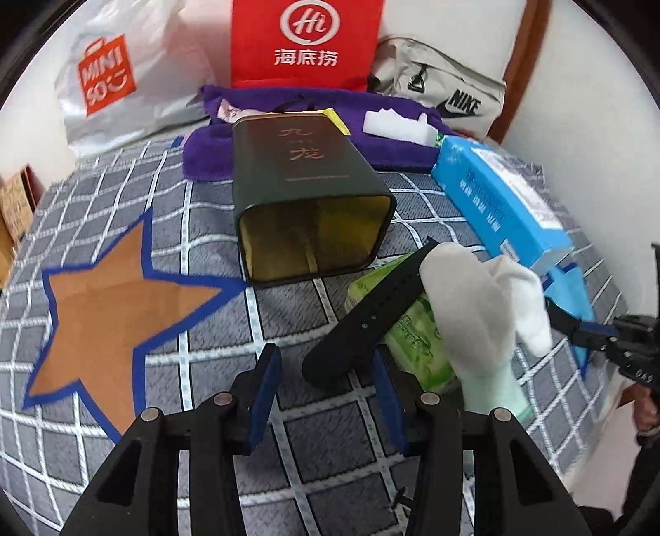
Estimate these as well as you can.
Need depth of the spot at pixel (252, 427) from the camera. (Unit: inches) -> roughly 2.6 in
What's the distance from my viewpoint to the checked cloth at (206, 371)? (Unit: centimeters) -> roughly 11.5 cm
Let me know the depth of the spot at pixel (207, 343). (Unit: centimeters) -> roughly 12.3 cm
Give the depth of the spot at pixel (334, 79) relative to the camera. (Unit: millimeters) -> roughly 308 mm
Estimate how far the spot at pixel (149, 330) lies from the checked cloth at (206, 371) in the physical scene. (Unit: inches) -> roughly 1.8 in
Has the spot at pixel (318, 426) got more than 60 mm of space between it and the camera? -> yep
